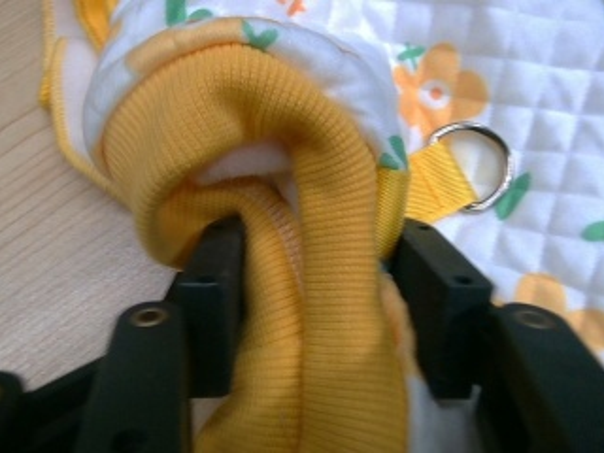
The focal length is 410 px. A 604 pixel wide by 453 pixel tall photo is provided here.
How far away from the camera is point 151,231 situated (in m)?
0.081

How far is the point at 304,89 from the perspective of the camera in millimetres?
72

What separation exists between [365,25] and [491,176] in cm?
5.7

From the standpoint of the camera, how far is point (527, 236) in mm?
114

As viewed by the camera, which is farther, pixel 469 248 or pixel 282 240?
pixel 469 248

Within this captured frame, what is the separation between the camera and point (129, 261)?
0.108m

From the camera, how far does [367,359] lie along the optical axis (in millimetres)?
75

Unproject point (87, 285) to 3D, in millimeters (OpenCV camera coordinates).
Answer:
(-56, 16, 104)

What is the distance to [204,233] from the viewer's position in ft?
0.279

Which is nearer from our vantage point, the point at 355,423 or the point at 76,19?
the point at 355,423

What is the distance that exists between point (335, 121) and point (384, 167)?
16mm

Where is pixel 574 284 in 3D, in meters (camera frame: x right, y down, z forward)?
(0.070, 0.015, 0.110)

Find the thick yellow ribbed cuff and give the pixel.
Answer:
[291,189]

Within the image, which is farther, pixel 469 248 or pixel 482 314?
pixel 469 248

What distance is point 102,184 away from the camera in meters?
0.112

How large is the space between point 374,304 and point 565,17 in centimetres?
9.4

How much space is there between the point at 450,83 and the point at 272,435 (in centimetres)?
10.5

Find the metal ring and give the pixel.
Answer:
(480,165)

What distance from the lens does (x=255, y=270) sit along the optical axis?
84 millimetres
